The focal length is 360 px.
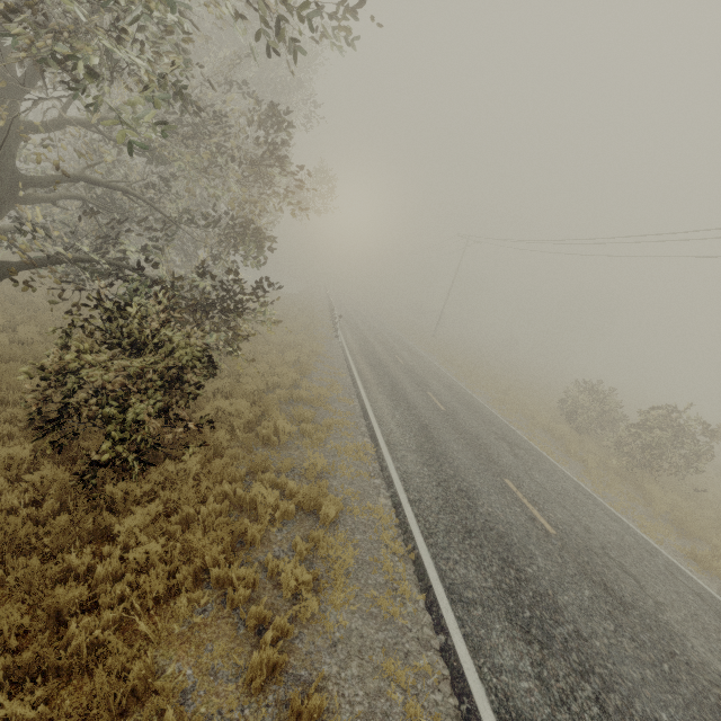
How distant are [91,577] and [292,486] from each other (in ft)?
11.0

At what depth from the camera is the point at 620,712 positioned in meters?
4.73

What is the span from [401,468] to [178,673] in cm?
645

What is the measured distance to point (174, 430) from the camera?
770 cm

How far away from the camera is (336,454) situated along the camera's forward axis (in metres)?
9.67

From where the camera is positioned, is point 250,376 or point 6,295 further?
point 6,295

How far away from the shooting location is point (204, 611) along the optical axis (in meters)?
4.75

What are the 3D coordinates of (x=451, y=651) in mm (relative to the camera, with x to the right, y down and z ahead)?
(1265, 4061, 5027)

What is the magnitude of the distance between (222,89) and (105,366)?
1554 centimetres

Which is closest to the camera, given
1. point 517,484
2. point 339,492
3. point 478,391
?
point 339,492

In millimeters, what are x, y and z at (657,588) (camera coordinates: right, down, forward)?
(6263, 4813, 7605)

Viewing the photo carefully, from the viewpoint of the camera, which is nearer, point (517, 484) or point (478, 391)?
point (517, 484)

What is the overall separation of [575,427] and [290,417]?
1583 cm

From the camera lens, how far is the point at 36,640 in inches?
155

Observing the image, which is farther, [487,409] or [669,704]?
[487,409]

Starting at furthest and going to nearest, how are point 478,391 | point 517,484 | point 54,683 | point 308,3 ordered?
point 478,391 → point 517,484 → point 308,3 → point 54,683

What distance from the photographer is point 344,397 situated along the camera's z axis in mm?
13984

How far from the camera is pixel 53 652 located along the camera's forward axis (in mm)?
3684

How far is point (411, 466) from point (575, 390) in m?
17.0

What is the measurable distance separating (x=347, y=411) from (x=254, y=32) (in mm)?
17409

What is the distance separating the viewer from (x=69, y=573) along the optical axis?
4734mm

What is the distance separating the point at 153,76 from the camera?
4.02m
